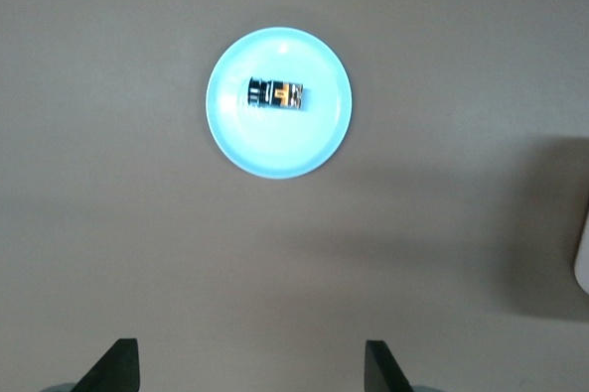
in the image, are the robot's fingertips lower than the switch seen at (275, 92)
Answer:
Yes.
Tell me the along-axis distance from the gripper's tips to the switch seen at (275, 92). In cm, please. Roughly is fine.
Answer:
Along the tool axis, the switch seen at (275, 92) sits beyond the tool tip by 32 cm.
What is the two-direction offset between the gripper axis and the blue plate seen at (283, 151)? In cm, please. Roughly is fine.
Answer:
To line the gripper up with the blue plate seen at (283, 151) in its own frame, it should move 2 cm right and 12 cm up.
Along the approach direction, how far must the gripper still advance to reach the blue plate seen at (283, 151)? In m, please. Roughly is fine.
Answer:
The fingertips would draw even with the blue plate seen at (283, 151) after a forward move of 0.36 m.
